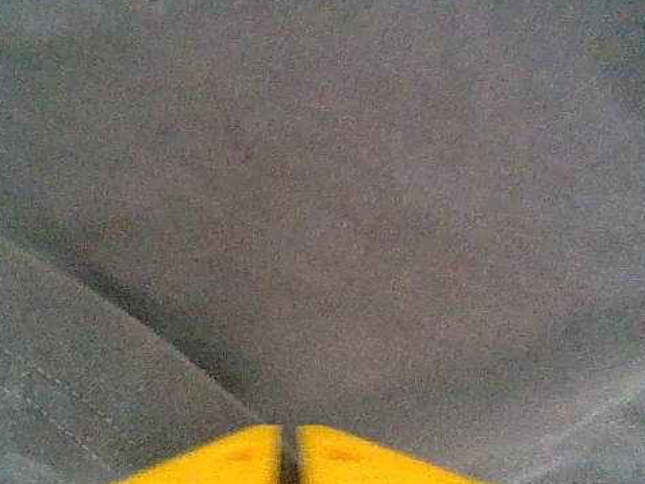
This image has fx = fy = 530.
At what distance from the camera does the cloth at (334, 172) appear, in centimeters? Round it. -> 11 cm.
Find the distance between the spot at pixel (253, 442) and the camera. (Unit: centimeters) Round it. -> 8 cm.
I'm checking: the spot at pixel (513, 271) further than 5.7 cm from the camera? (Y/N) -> Y.
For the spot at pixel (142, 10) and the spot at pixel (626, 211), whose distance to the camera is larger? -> The spot at pixel (626, 211).
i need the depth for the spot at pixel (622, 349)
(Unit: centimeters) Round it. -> 14 cm.
